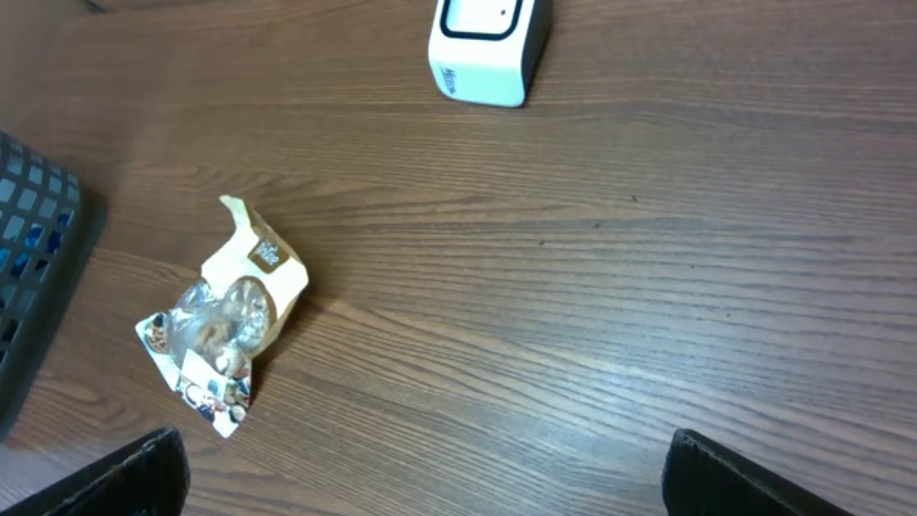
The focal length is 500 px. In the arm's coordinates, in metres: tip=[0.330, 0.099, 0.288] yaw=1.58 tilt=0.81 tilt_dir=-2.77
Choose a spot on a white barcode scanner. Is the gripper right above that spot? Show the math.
White barcode scanner: pixel (490, 32)
Where the gripper would land: (567, 441)
Error right in the picture ≈ -0.029 m
Error up in the picture ≈ 0.324 m
Picture right, in the arm's axes = (cos(yaw), sin(yaw)) = (cos(1.58), sin(1.58)) = (-0.009, 1.000)
Picture up, in the arm's axes = (-sin(yaw), cos(yaw)) = (-1.000, -0.009)
Move = error right × picture right + error up × picture up = -0.029 × (-0.009, 1.000) + 0.324 × (-1.000, -0.009) = (-0.324, -0.032) m
New position = tip + move = (0.330, 0.099) + (-0.324, -0.032) = (0.006, 0.067) m
Distance to move = √((-0.324)² + (-0.032)²) = 0.326 m
Lined up (within 0.02 m)? 0.326 ≥ 0.02, so no
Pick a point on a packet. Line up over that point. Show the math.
Packet: pixel (204, 339)
Where the gripper would land: (567, 441)
Error right in the picture ≈ -0.318 m
Error up in the picture ≈ 0.089 m
Picture right, in the arm's axes = (cos(yaw), sin(yaw)) = (cos(1.58), sin(1.58)) = (-0.009, 1.000)
Picture up, in the arm's axes = (-sin(yaw), cos(yaw)) = (-1.000, -0.009)
Move = error right × picture right + error up × picture up = -0.318 × (-0.009, 1.000) + 0.089 × (-1.000, -0.009) = (-0.086, -0.319) m
New position = tip + move = (0.330, 0.099) + (-0.086, -0.319) = (0.244, -0.220) m
Distance to move = √((-0.086)² + (-0.319)²) = 0.330 m
Lined up before moving (within 0.02 m)? 0.330 ≥ 0.02, so no
